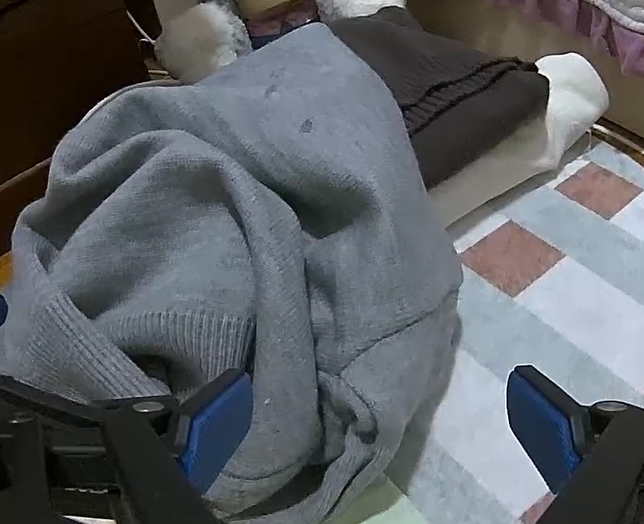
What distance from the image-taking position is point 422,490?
0.386 m

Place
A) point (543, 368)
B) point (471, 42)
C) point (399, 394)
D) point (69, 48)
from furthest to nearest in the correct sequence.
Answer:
point (471, 42), point (69, 48), point (543, 368), point (399, 394)

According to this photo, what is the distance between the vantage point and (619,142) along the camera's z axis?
586 mm

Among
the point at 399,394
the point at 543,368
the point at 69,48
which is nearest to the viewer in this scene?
the point at 399,394

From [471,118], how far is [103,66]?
418 mm

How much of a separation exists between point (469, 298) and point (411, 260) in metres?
0.149

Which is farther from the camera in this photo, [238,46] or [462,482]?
[238,46]

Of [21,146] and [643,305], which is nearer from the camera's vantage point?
[643,305]

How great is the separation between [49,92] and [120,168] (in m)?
0.317

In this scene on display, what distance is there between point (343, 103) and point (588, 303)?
256 millimetres

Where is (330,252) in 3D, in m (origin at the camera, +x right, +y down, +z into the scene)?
(0.005, -0.006, 0.365)

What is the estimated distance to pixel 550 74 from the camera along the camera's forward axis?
55.5 centimetres

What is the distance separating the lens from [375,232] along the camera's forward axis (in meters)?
0.349

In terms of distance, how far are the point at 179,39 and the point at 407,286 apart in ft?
1.574

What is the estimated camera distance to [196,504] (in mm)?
69

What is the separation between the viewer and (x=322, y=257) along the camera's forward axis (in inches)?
14.40

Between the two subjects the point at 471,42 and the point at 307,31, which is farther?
the point at 471,42

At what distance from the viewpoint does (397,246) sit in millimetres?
348

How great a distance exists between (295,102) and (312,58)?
7.8cm

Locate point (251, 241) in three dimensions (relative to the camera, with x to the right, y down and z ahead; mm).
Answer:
(-41, -12, 342)

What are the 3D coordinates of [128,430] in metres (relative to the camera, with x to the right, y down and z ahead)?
(-0.031, 0.026, 0.088)

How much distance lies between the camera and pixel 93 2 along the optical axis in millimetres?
579

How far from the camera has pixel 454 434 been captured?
1.335 ft
